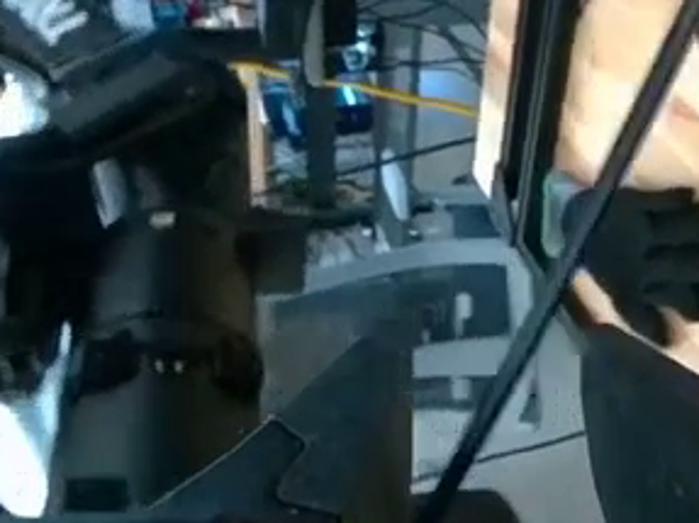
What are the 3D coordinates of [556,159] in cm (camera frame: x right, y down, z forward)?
(18.5, -9.1, 68.4)

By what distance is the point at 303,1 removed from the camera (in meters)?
0.97

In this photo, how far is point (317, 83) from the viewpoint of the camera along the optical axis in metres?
1.07

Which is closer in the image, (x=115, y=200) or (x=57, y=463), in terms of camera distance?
(x=57, y=463)

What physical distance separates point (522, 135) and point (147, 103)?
1.571 ft

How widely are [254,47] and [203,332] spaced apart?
0.90 m

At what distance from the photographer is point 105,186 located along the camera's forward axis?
0.29m

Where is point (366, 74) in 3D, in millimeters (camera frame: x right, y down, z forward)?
(27, -272, 1132)

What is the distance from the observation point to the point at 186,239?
275 millimetres

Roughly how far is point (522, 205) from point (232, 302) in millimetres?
514

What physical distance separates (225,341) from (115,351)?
0.102 feet

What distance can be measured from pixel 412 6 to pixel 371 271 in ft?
4.39

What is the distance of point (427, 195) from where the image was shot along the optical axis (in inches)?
77.21

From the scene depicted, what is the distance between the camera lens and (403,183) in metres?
1.97

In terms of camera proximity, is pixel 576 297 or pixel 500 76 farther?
pixel 500 76

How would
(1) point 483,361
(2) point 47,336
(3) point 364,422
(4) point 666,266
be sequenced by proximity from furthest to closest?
(1) point 483,361
(4) point 666,266
(2) point 47,336
(3) point 364,422

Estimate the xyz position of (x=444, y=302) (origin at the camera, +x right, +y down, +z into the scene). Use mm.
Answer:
(232, 97, 1885)

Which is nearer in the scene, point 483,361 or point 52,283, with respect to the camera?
point 52,283

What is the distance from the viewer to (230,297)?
26.2 cm

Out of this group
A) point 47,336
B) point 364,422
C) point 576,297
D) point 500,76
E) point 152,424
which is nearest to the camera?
point 364,422

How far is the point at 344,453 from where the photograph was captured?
0.07m

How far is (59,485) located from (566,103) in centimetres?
54.1

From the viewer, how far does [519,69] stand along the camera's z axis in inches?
27.26
